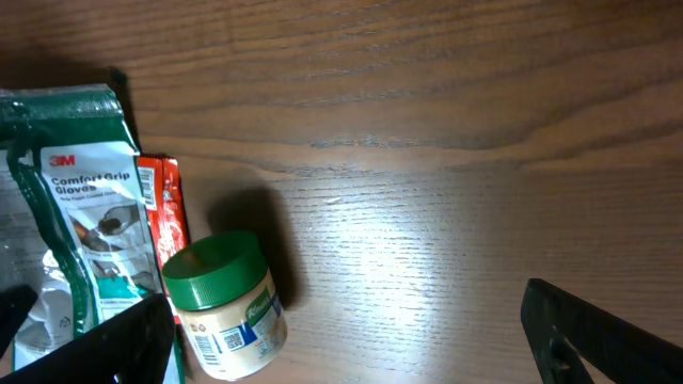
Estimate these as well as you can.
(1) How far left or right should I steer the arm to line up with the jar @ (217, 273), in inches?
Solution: left: 2.9
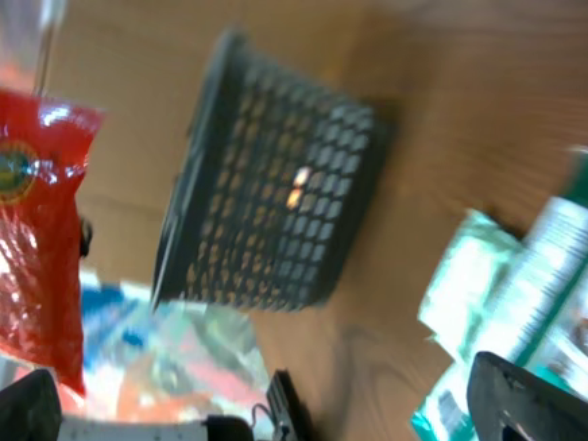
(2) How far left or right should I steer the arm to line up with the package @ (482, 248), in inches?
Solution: right: 8.0
